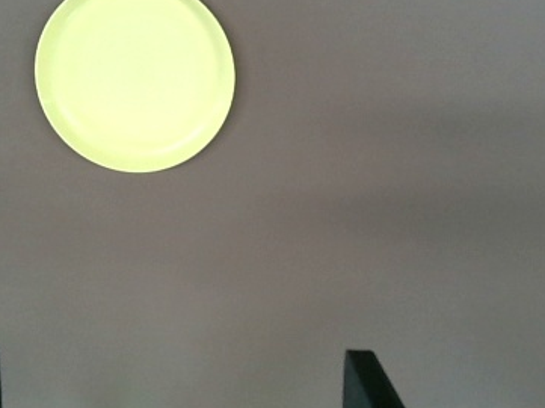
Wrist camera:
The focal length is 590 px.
<question>I'm curious how wide the yellow plate located at 133,58 is. Give it in cm. Roughly is fine. Answer in JSON.</question>
<answer>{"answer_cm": 18}</answer>
<question>how far away is the yellow plate located at 133,58 from the camera in this shot
Give it in cm. Roughly is fine. Answer in JSON.</question>
<answer>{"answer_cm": 55}</answer>
